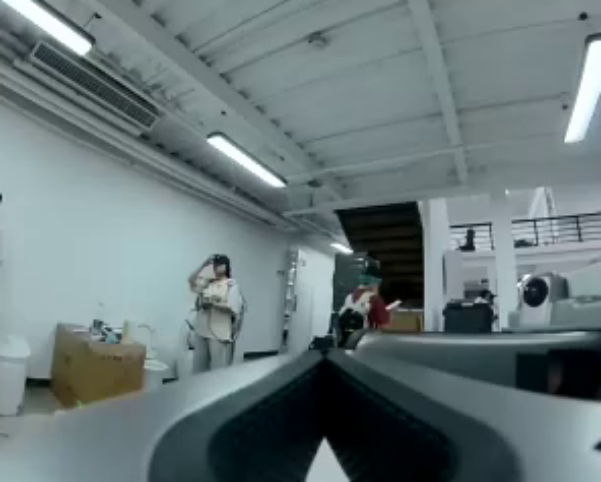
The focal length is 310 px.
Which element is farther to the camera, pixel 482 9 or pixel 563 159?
pixel 563 159

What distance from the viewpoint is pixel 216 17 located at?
1787 millimetres

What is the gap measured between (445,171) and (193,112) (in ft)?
10.231

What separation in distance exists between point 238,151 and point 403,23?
1.892 meters

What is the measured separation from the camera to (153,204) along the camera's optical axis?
3.689 meters

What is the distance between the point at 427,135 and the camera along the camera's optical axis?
2.911m

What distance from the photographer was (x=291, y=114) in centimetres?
286.3

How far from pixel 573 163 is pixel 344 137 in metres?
2.962

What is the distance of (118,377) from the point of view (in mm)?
2412

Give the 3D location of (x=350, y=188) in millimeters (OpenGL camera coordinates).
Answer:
(734, 777, -4425)

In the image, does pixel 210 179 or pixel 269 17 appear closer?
pixel 269 17

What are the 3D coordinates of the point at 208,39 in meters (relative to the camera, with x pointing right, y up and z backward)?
(-0.724, 1.508, -1.994)

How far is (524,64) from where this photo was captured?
1765mm

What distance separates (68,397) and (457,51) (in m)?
4.219

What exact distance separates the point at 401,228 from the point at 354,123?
244.4 cm

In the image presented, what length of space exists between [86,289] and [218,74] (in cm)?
260.1

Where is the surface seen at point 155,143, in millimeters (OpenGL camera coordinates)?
(-1890, 1225, -3647)

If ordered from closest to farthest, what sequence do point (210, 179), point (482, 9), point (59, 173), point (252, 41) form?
point (482, 9) → point (252, 41) → point (59, 173) → point (210, 179)

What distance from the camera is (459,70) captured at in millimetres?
1989

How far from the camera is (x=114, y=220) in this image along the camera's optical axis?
326.0 centimetres

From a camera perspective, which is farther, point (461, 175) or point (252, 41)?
point (461, 175)

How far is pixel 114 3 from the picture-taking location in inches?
60.09

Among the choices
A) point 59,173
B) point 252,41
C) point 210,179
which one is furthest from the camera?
point 210,179
